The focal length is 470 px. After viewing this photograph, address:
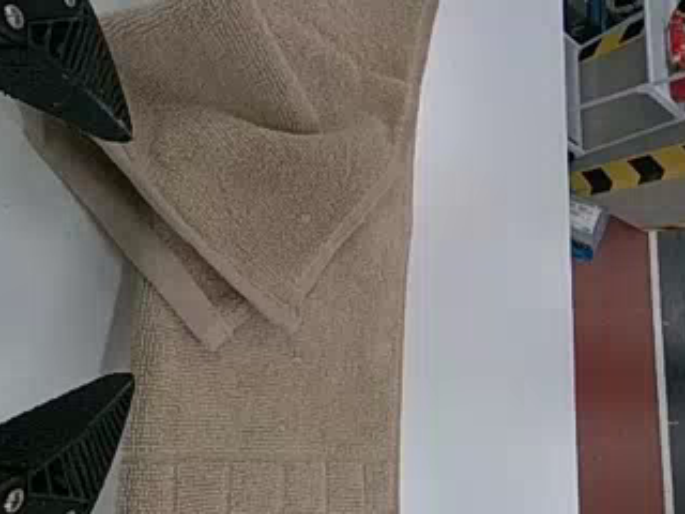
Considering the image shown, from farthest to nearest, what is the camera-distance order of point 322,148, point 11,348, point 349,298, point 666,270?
point 666,270, point 349,298, point 322,148, point 11,348

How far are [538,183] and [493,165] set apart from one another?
0.224 ft

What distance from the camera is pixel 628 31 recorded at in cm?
208.8

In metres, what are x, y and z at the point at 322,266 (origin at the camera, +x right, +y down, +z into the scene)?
(-0.012, 0.006, 0.270)

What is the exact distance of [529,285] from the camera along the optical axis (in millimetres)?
420

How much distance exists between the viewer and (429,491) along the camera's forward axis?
318 mm

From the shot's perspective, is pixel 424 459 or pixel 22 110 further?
pixel 424 459

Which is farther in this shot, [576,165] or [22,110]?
[576,165]

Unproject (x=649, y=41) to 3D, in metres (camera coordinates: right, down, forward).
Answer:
(1.044, -0.734, 1.628)

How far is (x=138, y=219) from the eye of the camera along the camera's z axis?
0.22 meters

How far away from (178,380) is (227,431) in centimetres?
3.8

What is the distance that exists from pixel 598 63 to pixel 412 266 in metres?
2.34

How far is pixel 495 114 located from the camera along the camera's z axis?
1.381ft

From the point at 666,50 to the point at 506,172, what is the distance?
174.3 cm

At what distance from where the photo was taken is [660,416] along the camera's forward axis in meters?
2.46

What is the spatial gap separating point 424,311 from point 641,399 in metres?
2.54

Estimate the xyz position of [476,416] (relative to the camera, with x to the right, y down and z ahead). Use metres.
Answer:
(0.100, 0.120, 0.355)

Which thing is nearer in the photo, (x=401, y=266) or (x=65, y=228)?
(x=65, y=228)

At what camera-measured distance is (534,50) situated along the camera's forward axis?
0.48 metres

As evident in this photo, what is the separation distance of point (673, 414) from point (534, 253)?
2774 mm

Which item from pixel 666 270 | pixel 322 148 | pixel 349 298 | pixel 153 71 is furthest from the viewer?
pixel 666 270

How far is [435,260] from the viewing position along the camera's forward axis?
34.8cm

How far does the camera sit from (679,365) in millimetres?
2688
